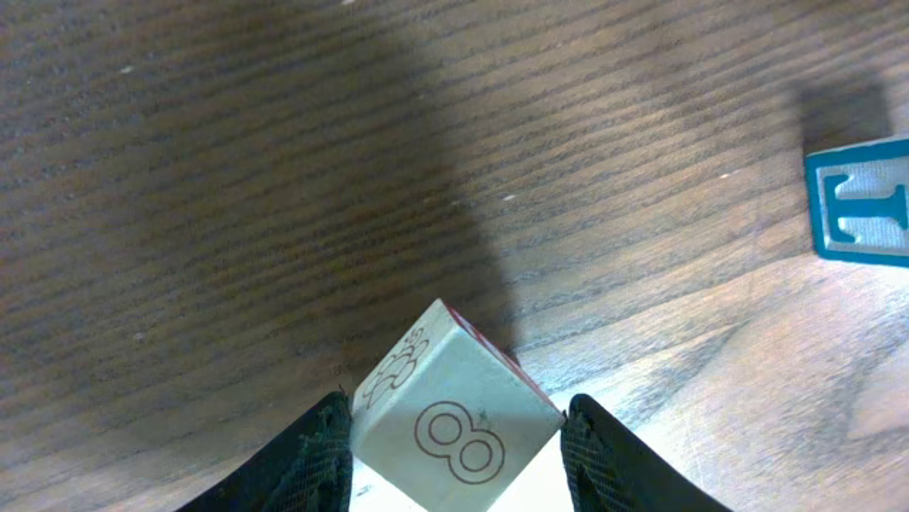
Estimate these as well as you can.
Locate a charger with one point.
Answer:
no charger visible
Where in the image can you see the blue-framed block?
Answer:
859,201
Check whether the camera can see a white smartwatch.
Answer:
no
